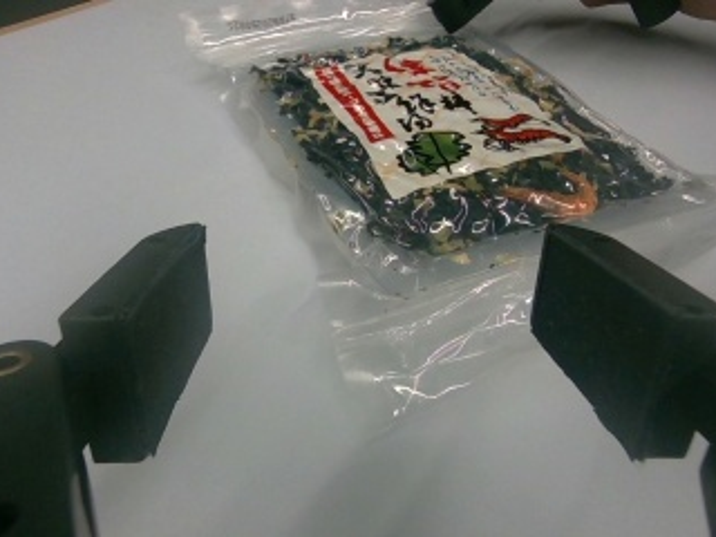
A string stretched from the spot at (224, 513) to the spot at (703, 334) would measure 11.5 cm.
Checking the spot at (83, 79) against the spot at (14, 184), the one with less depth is the spot at (14, 184).
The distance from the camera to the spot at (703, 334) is 7.0 cm.
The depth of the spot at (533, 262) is 19.1 cm.
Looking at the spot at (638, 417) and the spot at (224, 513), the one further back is the spot at (224, 513).
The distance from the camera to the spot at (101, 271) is 18.3 cm.
